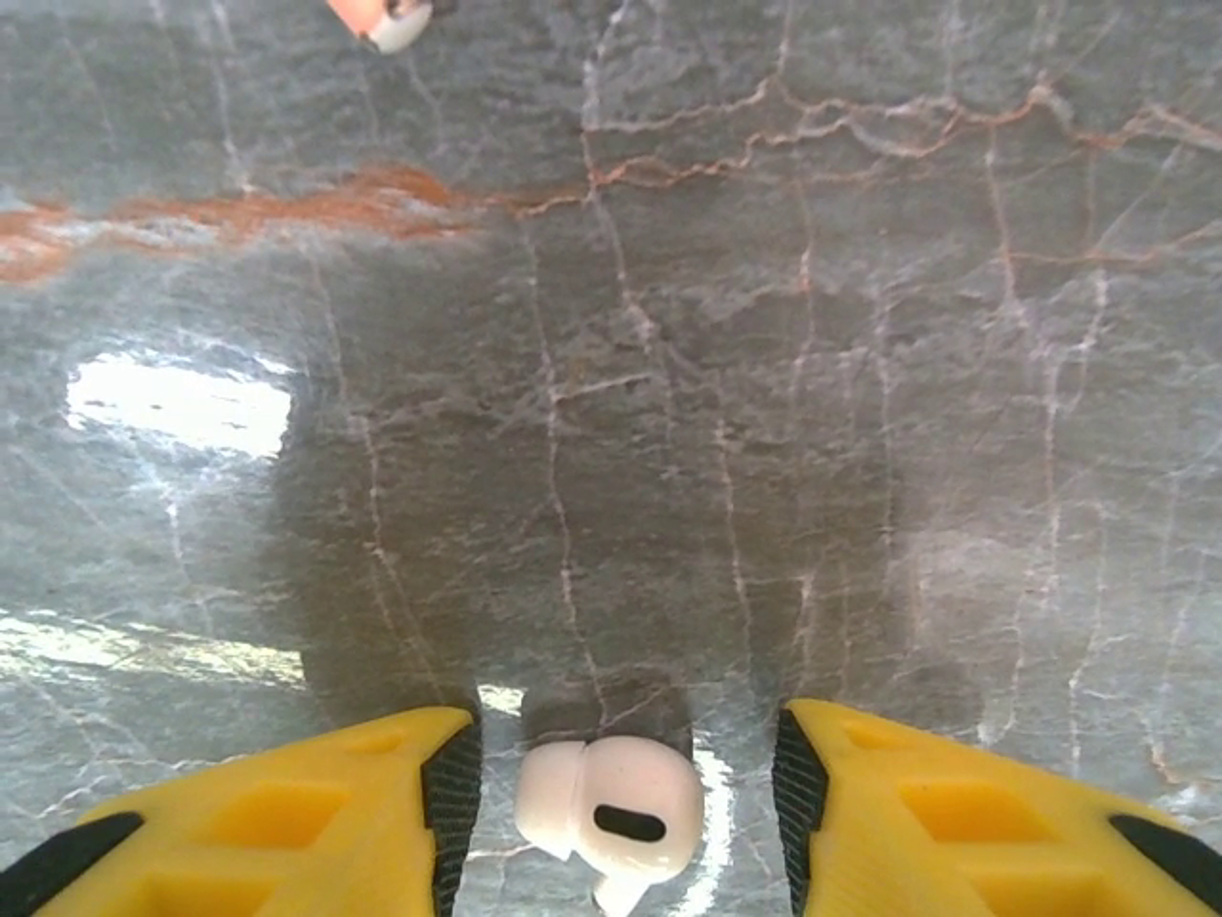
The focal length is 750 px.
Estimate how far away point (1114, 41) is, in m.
0.061
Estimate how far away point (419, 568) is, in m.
0.080
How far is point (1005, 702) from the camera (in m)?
0.094
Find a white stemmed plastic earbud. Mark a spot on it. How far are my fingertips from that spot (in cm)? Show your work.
Where the fingertips would meet: pixel (621, 733), depth: about 9.3 cm
White stemmed plastic earbud: pixel (602, 812), depth: about 8.2 cm
Forward = object depth - fingertip depth = 8.2 - 9.3 = -1.1 cm
Right of the fingertips: about -0.2 cm
Down from the fingertips: about 0.5 cm
Distance = sqrt(forward^2 + right^2 + down^2) = sqrt((-1.1)^2 + (-0.2)^2 + 0.5^2) = 1.2 cm
